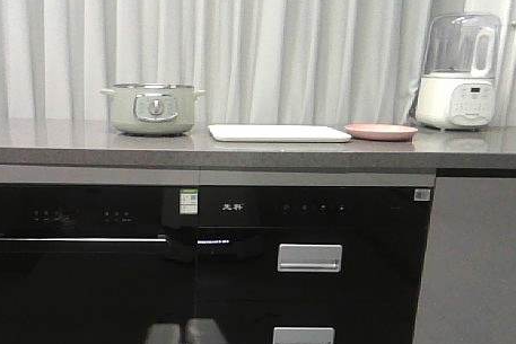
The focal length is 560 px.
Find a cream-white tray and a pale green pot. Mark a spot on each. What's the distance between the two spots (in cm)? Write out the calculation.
Cream-white tray: at (280, 132), depth ≈ 164.5 cm
Pale green pot: at (154, 108), depth ≈ 151.0 cm
Difference in the image plane ≈ 36.8 cm
Depth difference = 164.5 - 151.0 = 13.5 cm
Total distance = √(difference in the image plane² + depth difference²) = √(36.8² + 13.5²) = 39.2 cm
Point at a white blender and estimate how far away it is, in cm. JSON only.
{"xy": [458, 72], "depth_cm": 181.3}
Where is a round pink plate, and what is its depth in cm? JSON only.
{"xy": [379, 132], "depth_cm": 153.2}
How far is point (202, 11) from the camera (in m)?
1.855
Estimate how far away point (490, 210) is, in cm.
142.6
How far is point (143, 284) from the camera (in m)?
1.460
